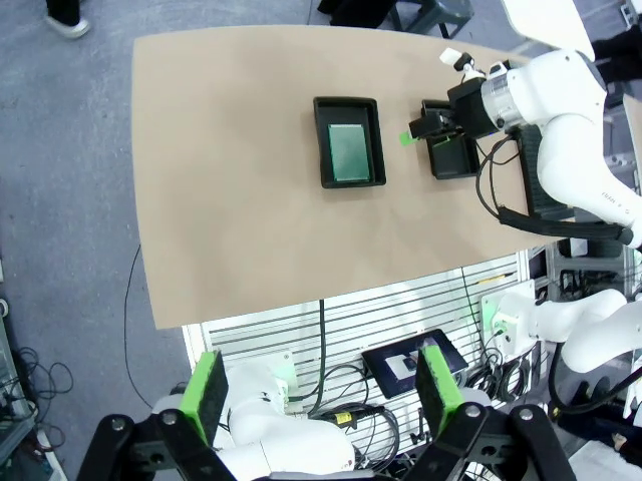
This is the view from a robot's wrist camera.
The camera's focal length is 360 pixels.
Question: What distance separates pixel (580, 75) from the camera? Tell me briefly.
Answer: 13.3 inches.

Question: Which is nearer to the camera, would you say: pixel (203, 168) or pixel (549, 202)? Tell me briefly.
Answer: Pixel (203, 168), by the look of it.

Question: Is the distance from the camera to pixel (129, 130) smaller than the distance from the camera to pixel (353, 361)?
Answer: no

